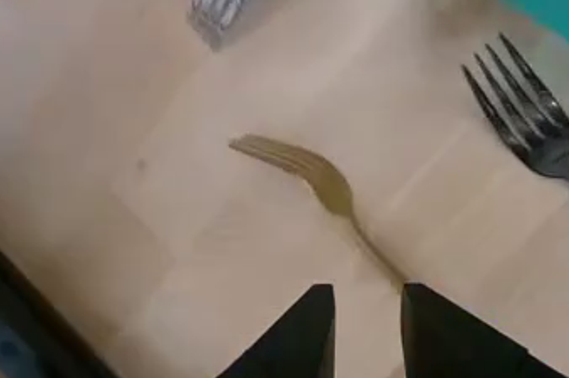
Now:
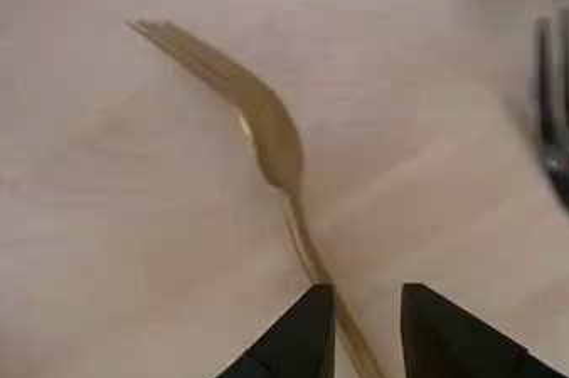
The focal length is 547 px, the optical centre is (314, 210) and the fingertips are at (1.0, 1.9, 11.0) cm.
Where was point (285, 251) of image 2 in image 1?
[355, 253]
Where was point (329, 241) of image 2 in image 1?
[381, 236]
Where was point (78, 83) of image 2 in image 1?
[205, 188]
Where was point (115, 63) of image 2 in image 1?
[223, 170]
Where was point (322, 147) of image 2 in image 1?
[360, 177]
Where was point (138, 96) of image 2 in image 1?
[240, 186]
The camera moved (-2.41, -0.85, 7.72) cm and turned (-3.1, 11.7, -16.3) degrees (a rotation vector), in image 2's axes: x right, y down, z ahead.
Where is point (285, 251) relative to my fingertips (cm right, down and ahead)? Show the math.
Match in image 1: (355, 253)
Lens distortion: small
Corrected for the turn = (355, 253) rotated by (3.1, -11.7, 16.3) degrees = (235, 218)
Parallax in x = 235 - 285 = -50 px
Pixels from centre = 235 - 314 = -79 px
Depth = (focal length × move right - pixels from centre × move ahead) / parallax = (547 × (-2.41) - (-79) × 7.72) / (-50) = (-1318.27 - (-609.88)) / (-50) = -708.39 / (-50) = 14.2 cm
Right of the camera = (x - centre x) × depth / focal length = (285 - 314) × 14.2 / 547 = -0.8 cm
Down from the camera = (y - centre y) × depth / focal length = (251 - 210) × 14.2 / 547 = 1.1 cm
Offset = (right, down, depth) - fingertips = (-0.8, 1.1, 14.2) - (1.0, 1.9, 11.0) = (-1.8, -0.8, 3.2) cm
Between the fingers? no
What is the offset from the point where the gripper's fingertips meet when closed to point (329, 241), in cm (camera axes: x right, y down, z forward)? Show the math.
Match in image 1: (381, 236)
Lens distortion: small
Corrected for the turn = (381, 236) rotated by (3.1, -11.7, 16.3) degrees = (265, 209)
Parallax in x = 265 - 329 = -64 px
Pixels from centre = 265 - 314 = -49 px
Depth = (focal length × move right - pixels from centre × move ahead) / parallax = (547 × (-2.41) - (-49) × 7.72) / (-64) = (-1318.27 - (-378.28)) / (-64) = -939.99 / (-64) = 14.7 cm
Right of the camera = (x - centre x) × depth / focal length = (329 - 314) × 14.7 / 547 = 0.4 cm
Down from the camera = (y - centre y) × depth / focal length = (241 - 210) × 14.7 / 547 = 0.8 cm
Offset = (right, down, depth) - fingertips = (0.4, 0.8, 14.7) - (1.0, 1.9, 11.0) = (-0.6, -1.1, 3.7) cm
Between the fingers? no
